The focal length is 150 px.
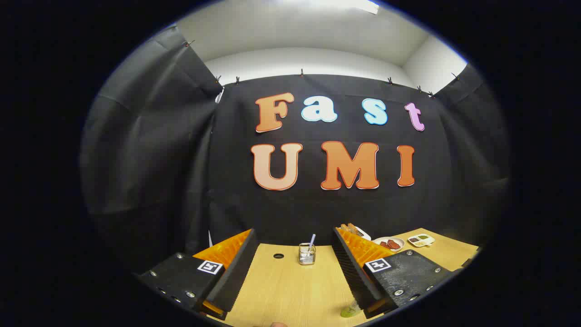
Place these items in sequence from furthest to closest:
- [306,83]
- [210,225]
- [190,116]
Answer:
[306,83] > [210,225] > [190,116]

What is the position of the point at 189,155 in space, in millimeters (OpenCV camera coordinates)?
(-571, -88, 669)

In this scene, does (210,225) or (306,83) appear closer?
(210,225)

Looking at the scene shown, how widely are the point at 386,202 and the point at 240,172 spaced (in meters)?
0.873

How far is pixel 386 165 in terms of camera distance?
75.6 cm

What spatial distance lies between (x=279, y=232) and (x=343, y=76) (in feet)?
4.338

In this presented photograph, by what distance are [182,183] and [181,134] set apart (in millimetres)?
292

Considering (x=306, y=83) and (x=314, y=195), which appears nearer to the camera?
(x=314, y=195)

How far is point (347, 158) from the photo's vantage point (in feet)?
2.515

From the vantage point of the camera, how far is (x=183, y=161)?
2.015 ft

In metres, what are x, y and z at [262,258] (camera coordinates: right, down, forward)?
(-0.154, 0.488, 0.583)

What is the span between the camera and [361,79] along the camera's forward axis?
0.881 meters

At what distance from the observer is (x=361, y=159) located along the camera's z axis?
762mm

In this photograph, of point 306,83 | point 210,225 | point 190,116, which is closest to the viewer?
point 190,116

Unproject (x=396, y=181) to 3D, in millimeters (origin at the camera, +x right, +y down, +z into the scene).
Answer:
(619, 83, 744)

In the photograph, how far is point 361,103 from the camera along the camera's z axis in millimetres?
839

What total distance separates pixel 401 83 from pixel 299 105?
1.120 m

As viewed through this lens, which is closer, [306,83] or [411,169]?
[411,169]

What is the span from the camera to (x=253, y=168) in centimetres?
81.3

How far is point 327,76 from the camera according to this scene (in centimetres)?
90.3

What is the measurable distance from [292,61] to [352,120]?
86.1 centimetres

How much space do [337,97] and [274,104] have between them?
41.8 cm

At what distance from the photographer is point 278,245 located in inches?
29.78
